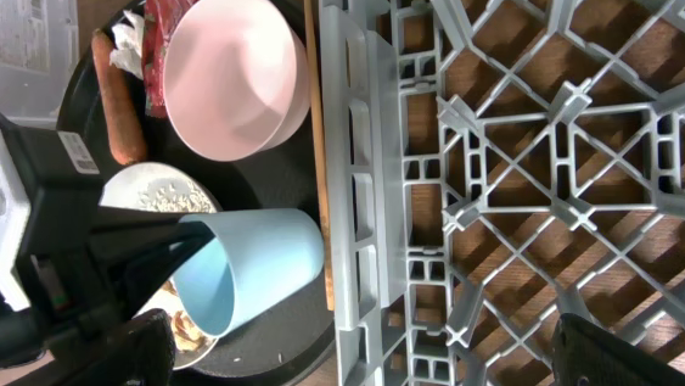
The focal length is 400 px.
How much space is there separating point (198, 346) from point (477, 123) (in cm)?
29.8

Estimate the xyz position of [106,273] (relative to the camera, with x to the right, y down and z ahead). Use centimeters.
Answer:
(-11.8, 4.0, 20.2)

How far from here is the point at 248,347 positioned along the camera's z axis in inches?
13.58

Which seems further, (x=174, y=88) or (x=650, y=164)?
(x=174, y=88)

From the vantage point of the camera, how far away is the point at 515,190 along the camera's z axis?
0.789ft

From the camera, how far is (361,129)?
22.2 centimetres

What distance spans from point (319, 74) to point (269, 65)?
0.186 feet

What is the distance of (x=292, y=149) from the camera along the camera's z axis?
319mm

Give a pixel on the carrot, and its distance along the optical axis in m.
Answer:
(113, 104), 0.364 m

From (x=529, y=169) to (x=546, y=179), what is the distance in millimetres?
11

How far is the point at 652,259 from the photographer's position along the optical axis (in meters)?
0.21

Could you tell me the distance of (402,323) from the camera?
27.7 centimetres

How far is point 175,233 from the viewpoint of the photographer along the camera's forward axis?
0.787 ft

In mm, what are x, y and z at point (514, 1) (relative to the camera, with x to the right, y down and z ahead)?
(105, -117, 235)

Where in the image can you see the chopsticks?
(318, 140)

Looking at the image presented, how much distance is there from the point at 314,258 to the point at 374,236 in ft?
0.24

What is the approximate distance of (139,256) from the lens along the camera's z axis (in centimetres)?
22.2

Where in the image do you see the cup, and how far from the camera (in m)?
[251, 279], 0.232 m

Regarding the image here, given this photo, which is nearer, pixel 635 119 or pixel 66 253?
pixel 66 253

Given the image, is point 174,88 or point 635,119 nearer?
point 635,119
